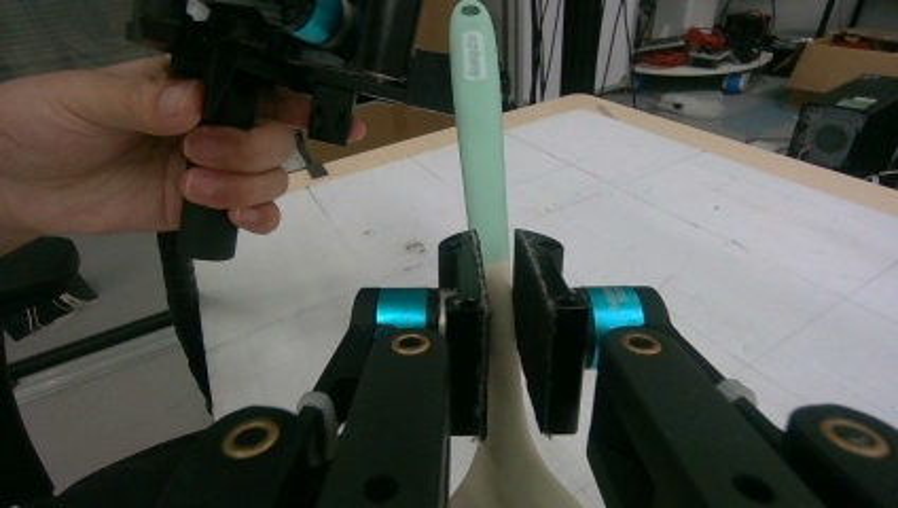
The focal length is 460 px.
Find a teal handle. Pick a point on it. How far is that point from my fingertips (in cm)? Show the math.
Where the fingertips would meet: pixel (485, 280), depth ~ 11.2 cm
Teal handle: pixel (473, 34), depth ~ 10.6 cm
Forward = object depth - fingertip depth = 10.6 - 11.2 = -0.6 cm
Right of the fingertips ~ -0.3 cm
Down from the fingertips ~ -5.7 cm
Total distance = sqrt(forward**2 + right**2 + down**2) = sqrt((-0.6)**2 + (-0.3)**2 + (-5.7)**2) = 5.7 cm
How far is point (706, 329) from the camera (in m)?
0.28
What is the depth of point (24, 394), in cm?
134.4
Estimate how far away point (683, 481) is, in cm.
4.6
